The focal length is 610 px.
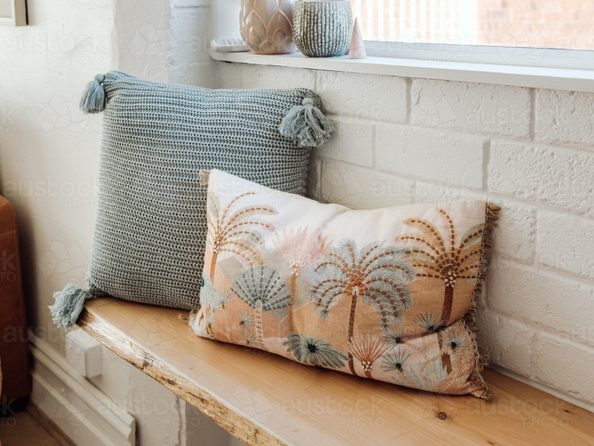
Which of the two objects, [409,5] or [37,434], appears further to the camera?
[37,434]

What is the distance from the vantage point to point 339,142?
42.8 inches

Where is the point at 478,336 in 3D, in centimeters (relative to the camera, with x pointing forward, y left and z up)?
(93, -28, -17)

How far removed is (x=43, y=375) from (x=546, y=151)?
5.47 feet

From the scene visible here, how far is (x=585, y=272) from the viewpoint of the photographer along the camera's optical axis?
79cm

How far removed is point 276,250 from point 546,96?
0.42m

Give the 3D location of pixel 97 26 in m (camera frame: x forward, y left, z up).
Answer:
(1.34, 0.44, 0.43)

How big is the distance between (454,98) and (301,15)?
1.22ft

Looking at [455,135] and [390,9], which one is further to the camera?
[390,9]

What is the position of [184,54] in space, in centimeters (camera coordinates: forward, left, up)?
(129, 24, 36)

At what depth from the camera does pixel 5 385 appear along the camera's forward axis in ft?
6.04

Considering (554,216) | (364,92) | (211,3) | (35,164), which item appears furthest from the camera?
(35,164)

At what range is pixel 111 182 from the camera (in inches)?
43.3

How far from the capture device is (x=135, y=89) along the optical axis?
109 cm

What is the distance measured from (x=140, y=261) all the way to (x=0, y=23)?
3.18 feet

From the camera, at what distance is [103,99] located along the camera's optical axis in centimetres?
112

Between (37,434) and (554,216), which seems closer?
(554,216)

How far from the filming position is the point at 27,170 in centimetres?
177

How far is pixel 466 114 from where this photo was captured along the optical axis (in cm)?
88

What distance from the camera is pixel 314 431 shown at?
764 mm

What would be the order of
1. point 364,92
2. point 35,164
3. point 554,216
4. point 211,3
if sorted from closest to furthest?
point 554,216 < point 364,92 < point 211,3 < point 35,164

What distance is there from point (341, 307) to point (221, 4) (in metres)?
0.80

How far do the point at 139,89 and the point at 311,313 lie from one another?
53cm
